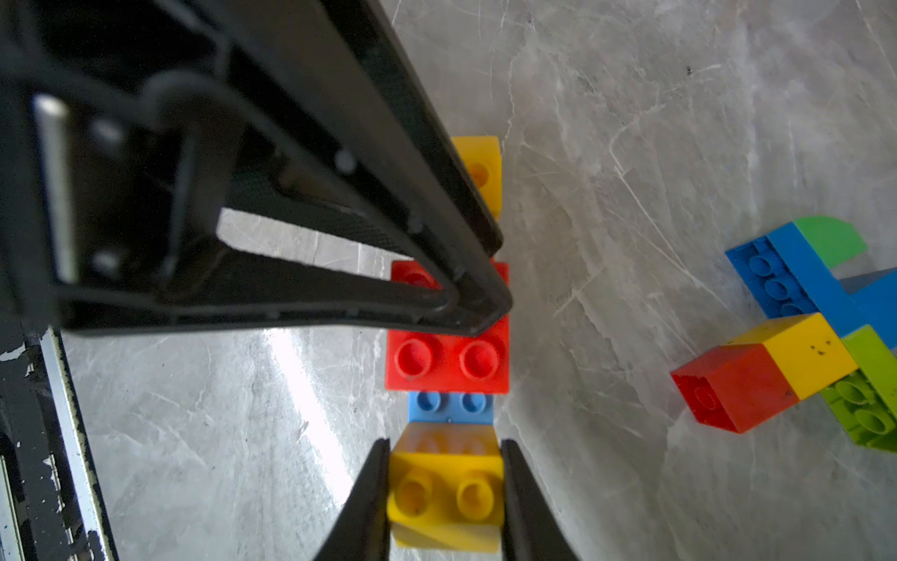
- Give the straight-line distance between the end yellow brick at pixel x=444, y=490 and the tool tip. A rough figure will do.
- About 0.02 m.
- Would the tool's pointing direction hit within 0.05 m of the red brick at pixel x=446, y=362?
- Yes.
